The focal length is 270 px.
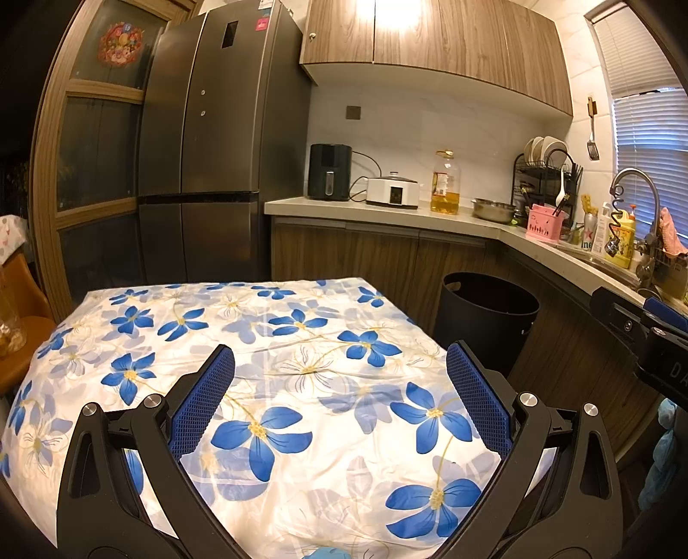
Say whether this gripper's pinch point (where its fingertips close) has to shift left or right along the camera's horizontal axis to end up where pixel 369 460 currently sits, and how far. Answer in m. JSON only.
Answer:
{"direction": "right", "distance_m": 0.029}

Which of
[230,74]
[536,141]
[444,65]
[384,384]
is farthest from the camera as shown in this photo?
[536,141]

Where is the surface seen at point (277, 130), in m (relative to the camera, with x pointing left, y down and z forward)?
(0.280, -0.630, 1.008)

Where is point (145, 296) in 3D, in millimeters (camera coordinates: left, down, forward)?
(440, 50, 467)

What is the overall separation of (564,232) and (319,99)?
5.197ft

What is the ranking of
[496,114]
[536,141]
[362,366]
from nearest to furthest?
[362,366]
[536,141]
[496,114]

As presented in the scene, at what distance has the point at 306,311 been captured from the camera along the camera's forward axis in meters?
0.499

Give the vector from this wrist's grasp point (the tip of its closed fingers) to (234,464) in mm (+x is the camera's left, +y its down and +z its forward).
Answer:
(102, 147, 55)

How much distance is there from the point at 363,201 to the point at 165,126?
1.095 meters

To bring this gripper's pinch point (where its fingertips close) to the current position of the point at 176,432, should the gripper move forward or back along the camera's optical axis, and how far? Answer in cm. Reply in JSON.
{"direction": "back", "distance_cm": 7.3}

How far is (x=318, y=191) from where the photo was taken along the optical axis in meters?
1.266

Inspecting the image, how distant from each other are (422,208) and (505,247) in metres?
0.518

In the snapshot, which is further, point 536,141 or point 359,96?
point 359,96

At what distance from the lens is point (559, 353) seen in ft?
1.574

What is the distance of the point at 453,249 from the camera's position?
0.992 metres

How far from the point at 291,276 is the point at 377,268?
37.3cm

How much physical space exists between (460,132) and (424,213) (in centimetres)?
72.4

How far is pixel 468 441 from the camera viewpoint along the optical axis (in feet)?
0.755

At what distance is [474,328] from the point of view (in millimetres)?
413

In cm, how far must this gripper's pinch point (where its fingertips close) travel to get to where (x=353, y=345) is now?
28.1

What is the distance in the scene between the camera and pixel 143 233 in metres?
1.046

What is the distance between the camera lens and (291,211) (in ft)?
3.363

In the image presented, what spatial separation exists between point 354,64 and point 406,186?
68.5 cm

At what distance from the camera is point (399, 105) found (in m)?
1.297

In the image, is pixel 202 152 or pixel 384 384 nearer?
pixel 384 384

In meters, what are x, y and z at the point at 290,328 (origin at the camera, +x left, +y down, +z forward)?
(0.084, 0.091, 0.428)

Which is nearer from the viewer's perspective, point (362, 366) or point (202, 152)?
point (362, 366)
